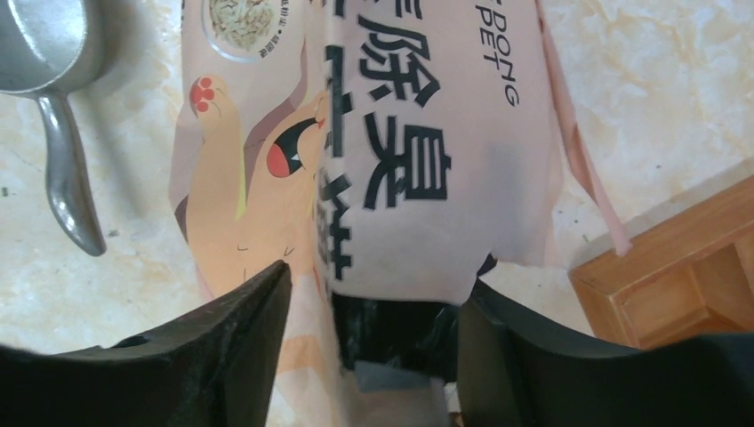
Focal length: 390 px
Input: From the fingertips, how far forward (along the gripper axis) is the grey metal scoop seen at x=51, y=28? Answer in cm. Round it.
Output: Close to 16 cm.
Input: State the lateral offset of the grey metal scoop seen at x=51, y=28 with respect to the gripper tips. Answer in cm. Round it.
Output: Should be 20 cm left.
